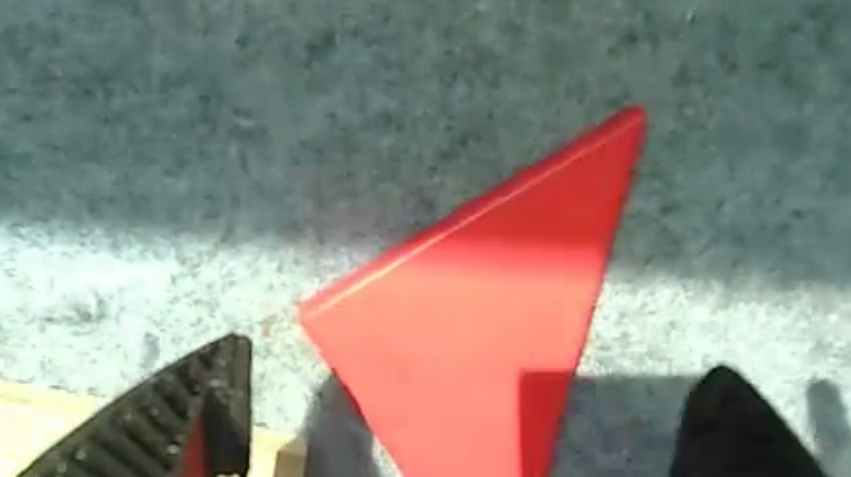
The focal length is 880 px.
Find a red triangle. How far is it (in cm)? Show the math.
Position in the image: (454, 337)
Opposite edges: (329, 288), (576, 359)
Size in pixels = sqrt((576 - 329)^2 + (359 - 288)^2) = 257 px
True size: about 4.6 cm
Depth = focal length * true size / size in pixels = 880 * 4.6 / 257 = 15.8 cm
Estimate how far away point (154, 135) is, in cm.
15.8
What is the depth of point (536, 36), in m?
0.15
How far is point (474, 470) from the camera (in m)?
0.16
